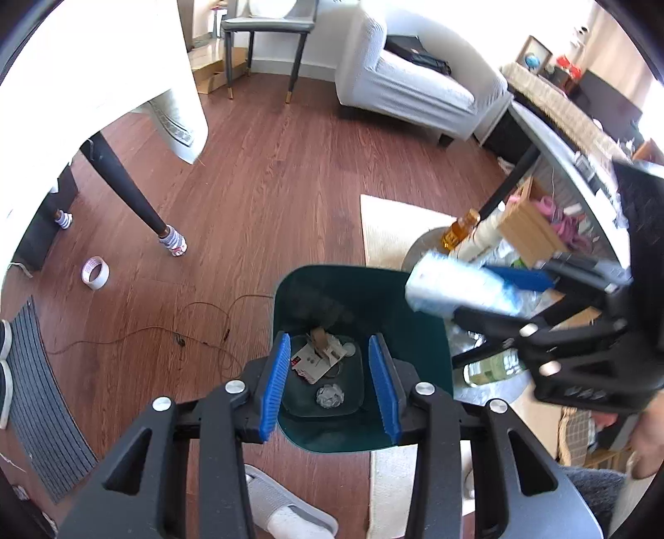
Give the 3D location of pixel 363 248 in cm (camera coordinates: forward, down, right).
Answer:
(70.6, -7.2, 9.4)

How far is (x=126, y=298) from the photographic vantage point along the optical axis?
1.605ft

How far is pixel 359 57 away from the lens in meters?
0.712

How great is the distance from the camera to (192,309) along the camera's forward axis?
1.725 ft

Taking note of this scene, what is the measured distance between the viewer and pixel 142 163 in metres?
0.693

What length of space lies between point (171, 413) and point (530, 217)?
435 millimetres

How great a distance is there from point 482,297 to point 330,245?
0.571 meters

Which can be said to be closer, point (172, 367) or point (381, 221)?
point (172, 367)

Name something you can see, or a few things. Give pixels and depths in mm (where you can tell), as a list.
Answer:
- brown cardboard scrap (318, 336): 527 mm
- dark green trash bin (361, 290): 386 mm
- crumpled grey wad (330, 395): 478 mm
- white printed card (311, 363): 511 mm
- grey slipper (268, 494)
- sock-capped table leg (171, 242): 528 mm

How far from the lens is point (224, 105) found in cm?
94.8

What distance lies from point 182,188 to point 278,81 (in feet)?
3.371

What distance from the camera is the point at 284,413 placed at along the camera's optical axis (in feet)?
1.480

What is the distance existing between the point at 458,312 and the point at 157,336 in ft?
1.941

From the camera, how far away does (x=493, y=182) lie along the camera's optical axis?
114.2 cm

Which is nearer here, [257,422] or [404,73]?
[257,422]

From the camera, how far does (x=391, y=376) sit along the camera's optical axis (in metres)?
0.087

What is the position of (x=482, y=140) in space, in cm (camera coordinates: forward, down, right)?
(132.7, -91.4, 103.8)

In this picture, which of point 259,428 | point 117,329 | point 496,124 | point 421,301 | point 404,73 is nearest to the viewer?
point 259,428
